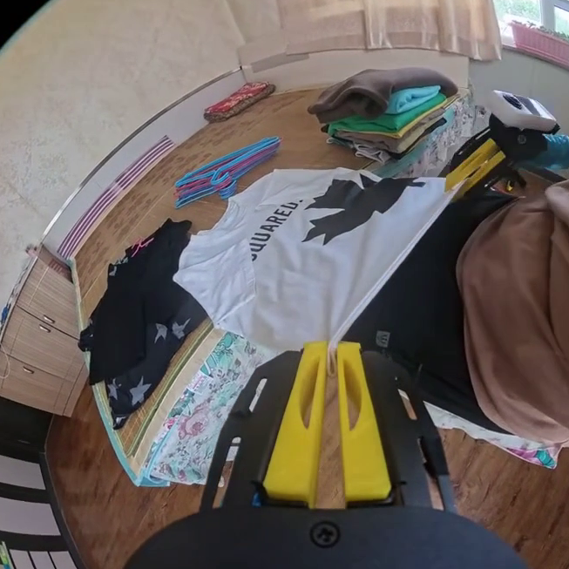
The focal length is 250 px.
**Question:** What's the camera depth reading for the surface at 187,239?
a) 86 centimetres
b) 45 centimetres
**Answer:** a) 86 centimetres

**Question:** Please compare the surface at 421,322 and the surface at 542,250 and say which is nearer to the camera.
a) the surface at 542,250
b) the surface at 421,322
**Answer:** a) the surface at 542,250

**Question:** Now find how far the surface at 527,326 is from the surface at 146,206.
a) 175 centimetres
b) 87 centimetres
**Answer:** a) 175 centimetres

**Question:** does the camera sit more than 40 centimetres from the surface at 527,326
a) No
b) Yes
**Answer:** a) No

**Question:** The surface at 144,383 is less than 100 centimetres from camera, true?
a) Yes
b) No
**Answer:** a) Yes

